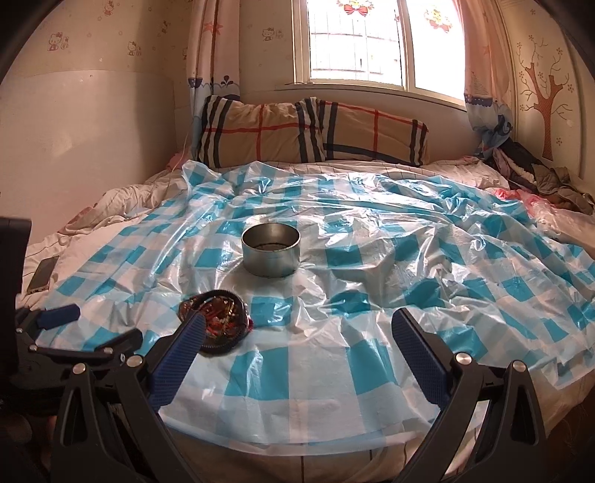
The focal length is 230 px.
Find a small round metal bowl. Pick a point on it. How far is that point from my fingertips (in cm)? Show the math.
Where the fingertips would meet: at (300, 312), depth ≈ 12.9 cm
Small round metal bowl: at (273, 259), depth ≈ 34.1 cm
Ahead = object depth - fingertip depth = 34.1 - 12.9 = 21.2 cm
Right of the fingertips ≈ -3.8 cm
Down from the fingertips ≈ -2.2 cm
Straight-line distance = sqrt(ahead^2 + right^2 + down^2) = sqrt(21.2^2 + (-3.8)^2 + (-2.2)^2) = 21.6 cm
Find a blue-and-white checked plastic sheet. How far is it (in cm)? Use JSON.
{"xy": [321, 379], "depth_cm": 17.9}
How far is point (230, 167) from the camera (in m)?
1.030
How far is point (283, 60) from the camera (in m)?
0.952
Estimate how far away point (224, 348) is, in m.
0.214
